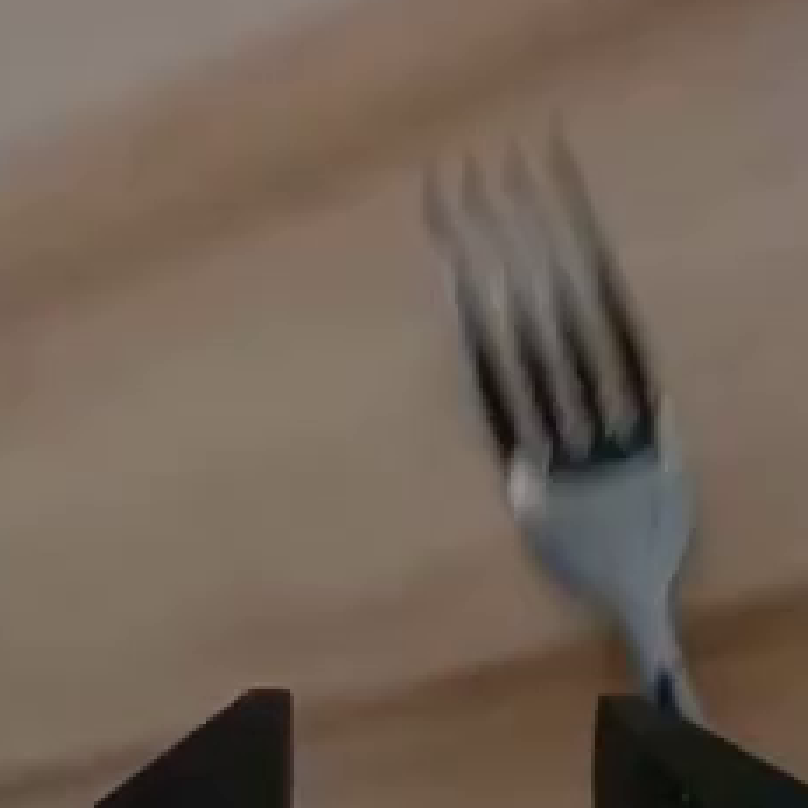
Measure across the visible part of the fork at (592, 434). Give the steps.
Physical span ≈ 2.1 cm
Edge pixels: (503, 464), (662, 412)
Apparent span = √((662 − 503)² + (464 − 412)²) = 167 px
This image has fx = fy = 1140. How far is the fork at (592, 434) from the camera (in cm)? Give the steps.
Distance from the camera = focal length × physical span / apparent span = 1140 × 2.1 / 167 = 14.3 cm
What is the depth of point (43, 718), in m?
0.162
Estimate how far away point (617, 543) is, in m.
0.143
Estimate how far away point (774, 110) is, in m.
0.138
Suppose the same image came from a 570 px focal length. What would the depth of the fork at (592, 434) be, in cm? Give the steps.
Distance from the camera = focal length × physical span / apparent span = 570 × 2.1 / 167 = 7.2 cm
